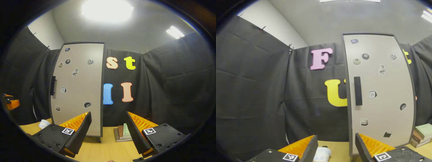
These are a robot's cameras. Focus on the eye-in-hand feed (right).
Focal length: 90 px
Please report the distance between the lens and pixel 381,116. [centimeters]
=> 33.9 centimeters.
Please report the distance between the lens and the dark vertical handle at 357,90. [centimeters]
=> 38.2 centimeters.
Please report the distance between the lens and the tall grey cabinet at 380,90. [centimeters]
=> 37.9 centimeters.
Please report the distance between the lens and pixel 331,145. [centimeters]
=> 69.9 centimeters.
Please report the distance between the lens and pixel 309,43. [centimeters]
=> 303.5 centimeters.
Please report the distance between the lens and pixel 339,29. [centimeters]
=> 228.1 centimeters.
